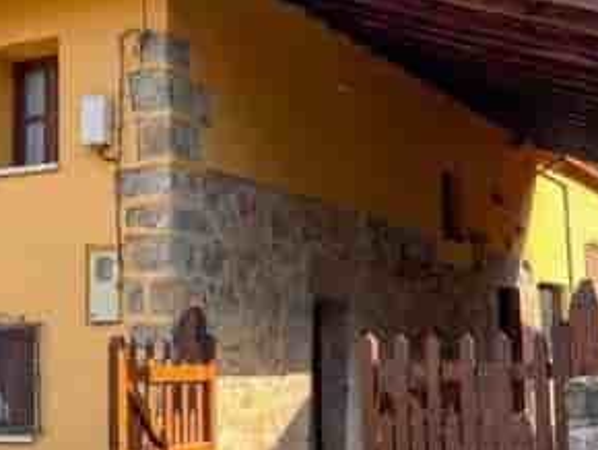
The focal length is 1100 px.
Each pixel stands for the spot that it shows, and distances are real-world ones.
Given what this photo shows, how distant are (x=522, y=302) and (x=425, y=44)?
5.91 m

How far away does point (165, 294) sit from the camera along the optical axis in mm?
7672

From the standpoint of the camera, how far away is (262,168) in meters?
8.98

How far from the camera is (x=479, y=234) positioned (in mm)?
13660

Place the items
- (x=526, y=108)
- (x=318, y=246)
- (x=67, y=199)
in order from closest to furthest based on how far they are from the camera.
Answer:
(x=67, y=199) → (x=318, y=246) → (x=526, y=108)

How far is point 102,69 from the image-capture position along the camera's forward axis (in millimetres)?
8132

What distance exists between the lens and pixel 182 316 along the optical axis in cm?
771

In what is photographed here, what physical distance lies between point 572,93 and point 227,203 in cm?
333

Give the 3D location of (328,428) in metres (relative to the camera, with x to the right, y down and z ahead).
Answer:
(0.28, 1.91, 10.27)

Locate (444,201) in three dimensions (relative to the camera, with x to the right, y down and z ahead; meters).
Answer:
(1.68, -0.27, 12.87)

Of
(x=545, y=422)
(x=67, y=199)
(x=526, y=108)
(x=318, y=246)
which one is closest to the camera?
(x=545, y=422)

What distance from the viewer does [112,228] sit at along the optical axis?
794 centimetres

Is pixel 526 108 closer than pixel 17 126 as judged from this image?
No

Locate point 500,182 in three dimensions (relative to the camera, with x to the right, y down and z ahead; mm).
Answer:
(2630, -551, 14602)

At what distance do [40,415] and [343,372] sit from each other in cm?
329

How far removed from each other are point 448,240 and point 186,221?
551 centimetres

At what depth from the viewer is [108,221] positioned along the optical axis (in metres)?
7.96

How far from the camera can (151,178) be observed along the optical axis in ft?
25.6

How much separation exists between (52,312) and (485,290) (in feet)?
22.7

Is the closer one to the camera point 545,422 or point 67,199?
point 545,422

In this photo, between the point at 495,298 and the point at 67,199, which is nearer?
the point at 67,199

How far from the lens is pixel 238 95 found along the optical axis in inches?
344

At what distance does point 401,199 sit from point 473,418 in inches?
220
